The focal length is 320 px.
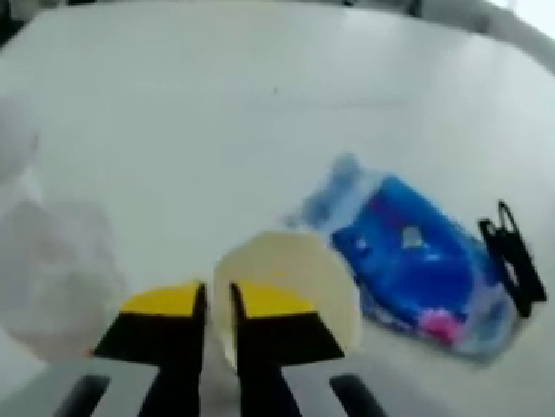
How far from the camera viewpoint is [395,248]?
8.97 inches

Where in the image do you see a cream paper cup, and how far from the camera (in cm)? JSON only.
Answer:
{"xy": [309, 280], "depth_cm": 13.4}

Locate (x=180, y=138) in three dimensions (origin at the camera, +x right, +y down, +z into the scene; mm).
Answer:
(-98, -70, 307)

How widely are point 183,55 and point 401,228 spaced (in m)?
0.408

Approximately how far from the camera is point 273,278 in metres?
0.129

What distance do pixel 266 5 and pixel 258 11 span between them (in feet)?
0.285

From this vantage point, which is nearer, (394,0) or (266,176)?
(266,176)

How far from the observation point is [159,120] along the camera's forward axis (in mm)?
322

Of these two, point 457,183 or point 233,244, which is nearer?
point 233,244

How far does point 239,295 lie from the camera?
106 mm

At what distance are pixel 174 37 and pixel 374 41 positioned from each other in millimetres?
462

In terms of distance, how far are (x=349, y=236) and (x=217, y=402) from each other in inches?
5.60

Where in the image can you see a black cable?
[512,254]

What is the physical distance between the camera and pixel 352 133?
368 millimetres

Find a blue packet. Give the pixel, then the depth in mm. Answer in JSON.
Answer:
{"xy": [415, 265], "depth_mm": 221}

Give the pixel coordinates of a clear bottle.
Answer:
(27, 247)

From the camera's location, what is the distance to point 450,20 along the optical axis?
3.921ft

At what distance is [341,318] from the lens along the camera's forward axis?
0.424ft

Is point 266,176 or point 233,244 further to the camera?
point 266,176

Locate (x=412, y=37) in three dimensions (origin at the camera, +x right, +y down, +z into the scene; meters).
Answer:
(0.420, -0.465, 0.782)

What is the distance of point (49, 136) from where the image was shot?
0.878ft
